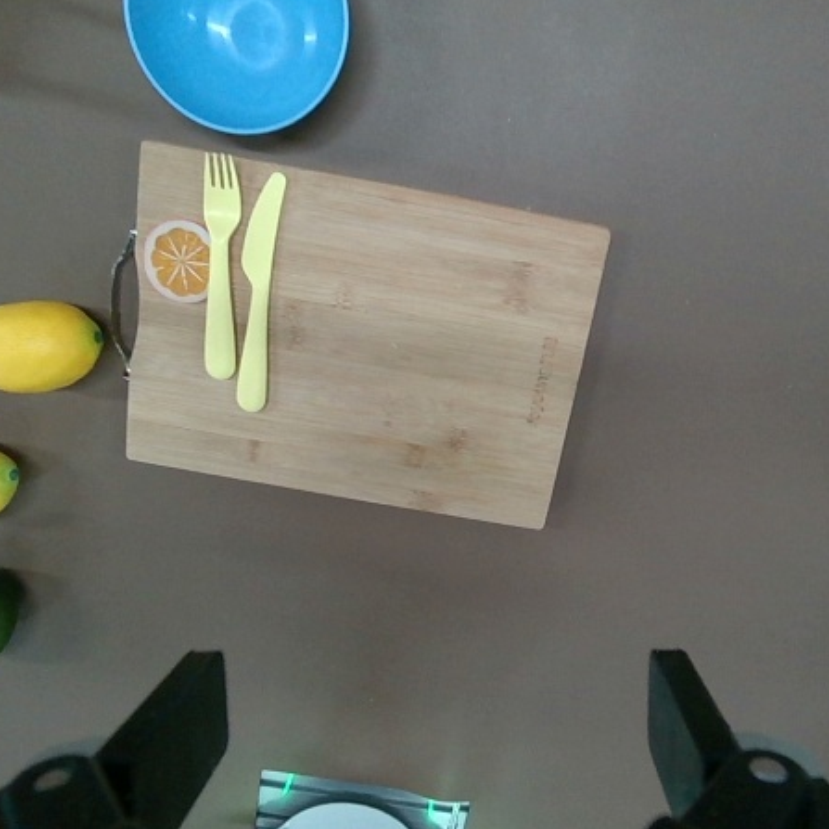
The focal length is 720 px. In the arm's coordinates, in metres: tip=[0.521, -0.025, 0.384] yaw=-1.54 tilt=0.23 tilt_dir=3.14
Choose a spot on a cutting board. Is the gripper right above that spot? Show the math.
Cutting board: at (431, 316)
Spot straight below the gripper: (472, 318)
Offset right in the picture ≈ -0.029 m
Offset up in the picture ≈ 0.003 m
Picture right, in the arm's axes = (cos(yaw), sin(yaw)) = (cos(-1.54), sin(-1.54)) = (0.031, -1.000)
Picture up, in the arm's axes = (-sin(yaw), cos(yaw)) = (1.000, 0.031)
Move = offset right × picture right + offset up × picture up = -0.029 × (0.031, -1.000) + 0.003 × (1.000, 0.031) = (0.002, 0.029) m
Target = tip + move = (0.521, -0.025) + (0.002, 0.029) = (0.523, 0.004) m
Distance to move = √(0.002² + 0.029²) = 0.029 m
Lined up (within 0.02 m)? 0.029 ≥ 0.02, so no
